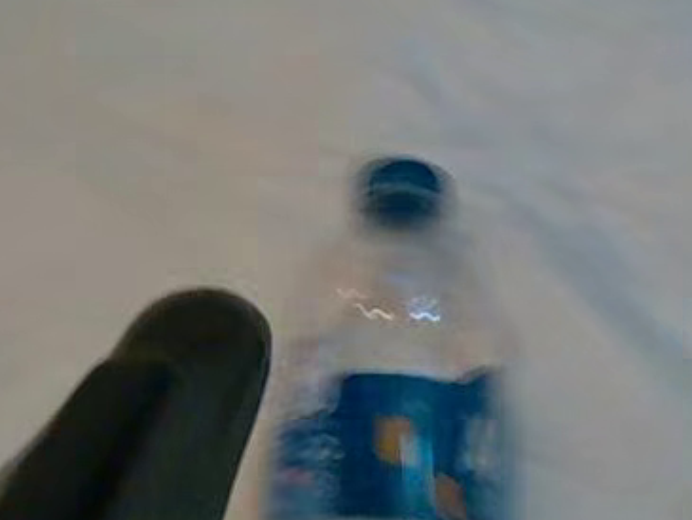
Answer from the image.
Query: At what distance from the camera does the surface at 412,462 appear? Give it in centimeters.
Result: 18.2
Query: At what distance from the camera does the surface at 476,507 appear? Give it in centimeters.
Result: 18.1
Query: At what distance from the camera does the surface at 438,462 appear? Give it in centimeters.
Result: 18.3
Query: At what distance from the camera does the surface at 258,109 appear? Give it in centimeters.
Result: 34.9
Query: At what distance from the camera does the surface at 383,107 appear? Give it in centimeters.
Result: 33.1
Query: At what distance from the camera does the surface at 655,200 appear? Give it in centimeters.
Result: 26.9
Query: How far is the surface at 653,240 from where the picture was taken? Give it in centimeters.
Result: 25.9
